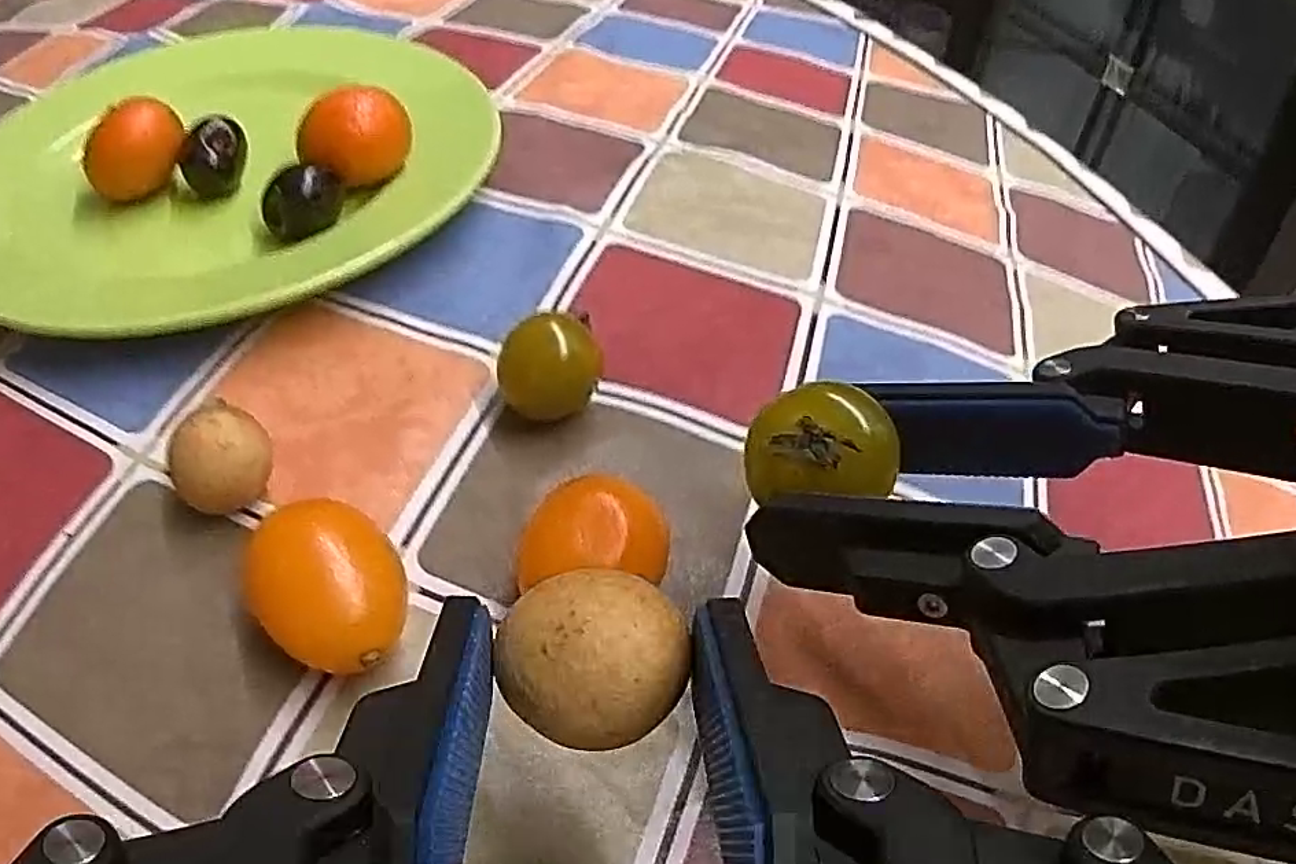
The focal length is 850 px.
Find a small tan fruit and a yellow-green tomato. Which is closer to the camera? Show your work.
Small tan fruit: at (588, 654), depth ≈ 11.4 cm
Yellow-green tomato: at (824, 437), depth ≈ 14.9 cm
Compare the depths: 11.4 < 14.9
Closer: small tan fruit
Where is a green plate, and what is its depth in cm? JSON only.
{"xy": [24, 245], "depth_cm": 24.0}
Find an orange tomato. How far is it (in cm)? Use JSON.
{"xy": [321, 574], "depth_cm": 15.3}
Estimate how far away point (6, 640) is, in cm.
15.6
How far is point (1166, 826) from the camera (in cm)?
7.0
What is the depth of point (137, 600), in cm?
17.0
